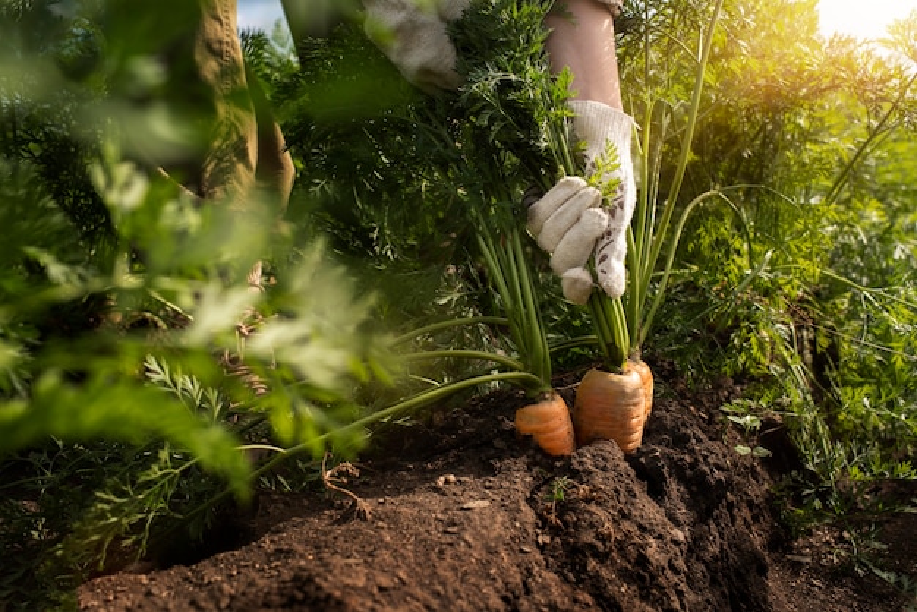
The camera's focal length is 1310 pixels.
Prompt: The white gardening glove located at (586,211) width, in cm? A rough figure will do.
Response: 8 cm.

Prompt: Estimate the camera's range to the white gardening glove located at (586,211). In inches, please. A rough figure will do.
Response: 40 in.

